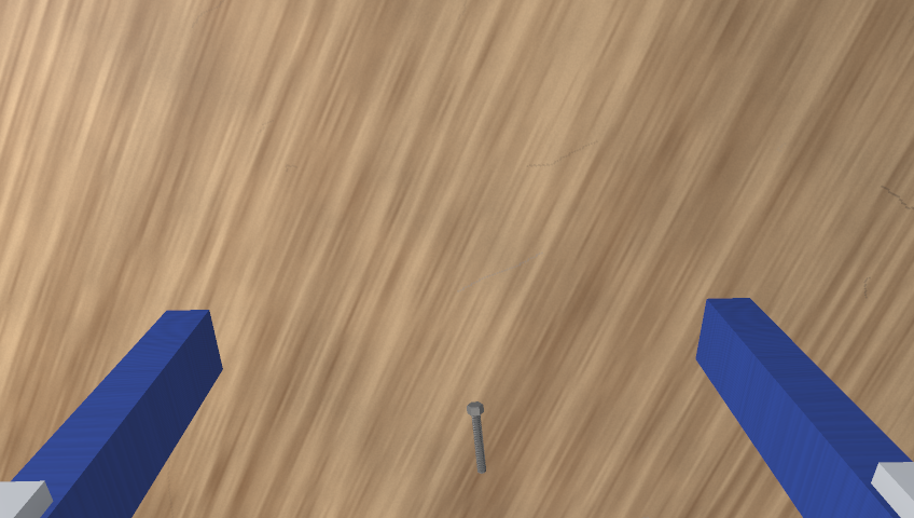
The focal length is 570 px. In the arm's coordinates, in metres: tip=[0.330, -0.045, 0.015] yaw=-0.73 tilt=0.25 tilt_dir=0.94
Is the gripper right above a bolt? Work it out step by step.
Bolt: at (478, 434)
Going straight down, the gripper lands at: (463, 253)
Gap right in the image ≈ 0.005 m
Gap up in the image ≈ -0.076 m
Image right, in the arm's axes = (cos(yaw), sin(yaw)) = (cos(-0.73), sin(-0.73)) = (0.745, -0.667)
Image up, in the arm's axes = (-sin(yaw), cos(yaw)) = (0.667, 0.745)
Move = gap right · image right + gap up · image up = 0.005 · (0.745, -0.667) + (-0.076) · (0.667, 0.745) = (-0.047, -0.060) m
Target = tip + move = (0.330, -0.045) + (-0.047, -0.060) = (0.283, -0.105) m
Length of the move = √((-0.047)² + (-0.060)²) = 0.076 m
Lined up (within 0.02 m)? 0.076 ≥ 0.02, so no
